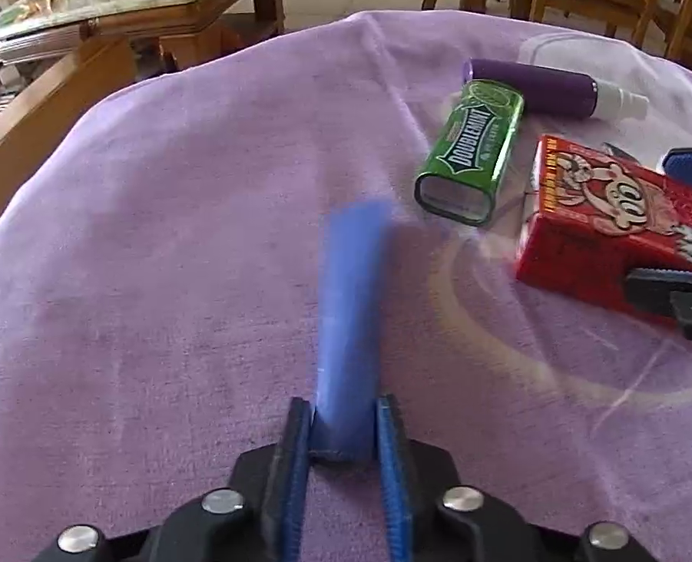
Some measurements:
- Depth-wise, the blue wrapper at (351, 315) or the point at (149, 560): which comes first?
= point at (149, 560)
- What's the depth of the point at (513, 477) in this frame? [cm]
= 12.2
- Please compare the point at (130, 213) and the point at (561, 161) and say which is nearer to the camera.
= point at (561, 161)
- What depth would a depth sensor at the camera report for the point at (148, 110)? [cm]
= 23.8
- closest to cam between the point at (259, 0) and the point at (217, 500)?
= point at (217, 500)
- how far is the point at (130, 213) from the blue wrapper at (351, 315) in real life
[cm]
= 11.0
